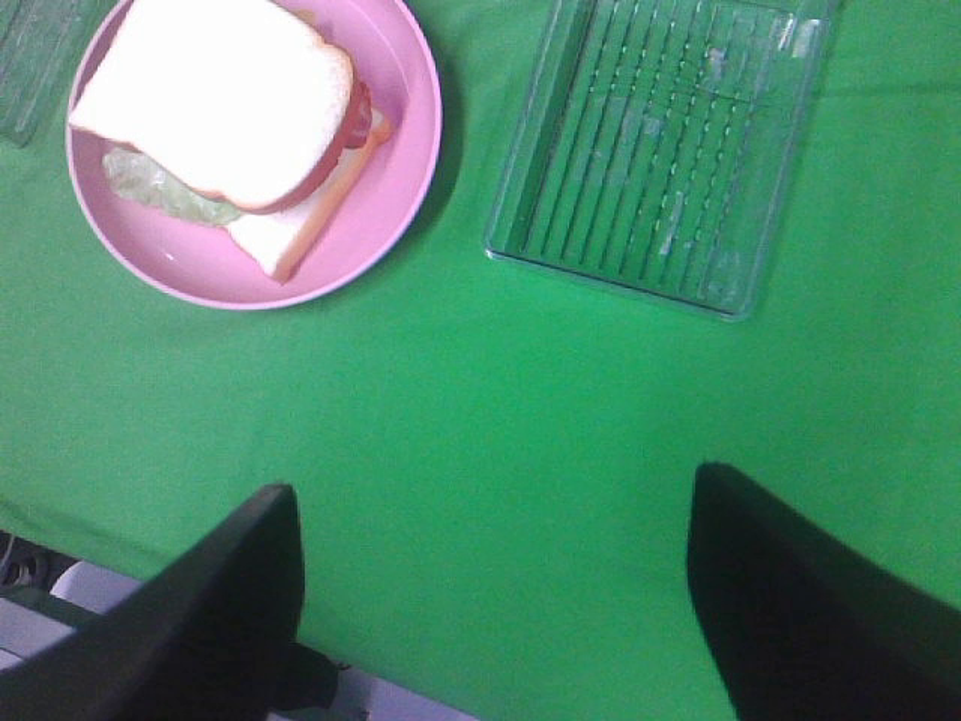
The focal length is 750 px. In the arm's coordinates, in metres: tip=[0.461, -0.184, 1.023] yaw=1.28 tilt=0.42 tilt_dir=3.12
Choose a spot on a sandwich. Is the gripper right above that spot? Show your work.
Sandwich: at (210, 104)
Spot straight below the gripper: (529, 411)
Error right in the image ≈ -0.167 m
Error up in the image ≈ 0.162 m
Image right, in the arm's axes = (cos(yaw), sin(yaw)) = (cos(1.28), sin(1.28)) = (0.287, 0.958)
Image up, in the arm's axes = (-sin(yaw), cos(yaw)) = (-0.958, 0.287)
Move = error right * image right + error up * image up = -0.167 * (0.287, 0.958) + 0.162 * (-0.958, 0.287) = (-0.203, -0.113) m
New position = tip + move = (0.461, -0.184) + (-0.203, -0.113) = (0.258, -0.297) m
Distance to move = sqrt((-0.203)^2 + (-0.113)^2) = 0.232 m
Lined up (within 0.02 m)? 0.232 >= 0.02, so no
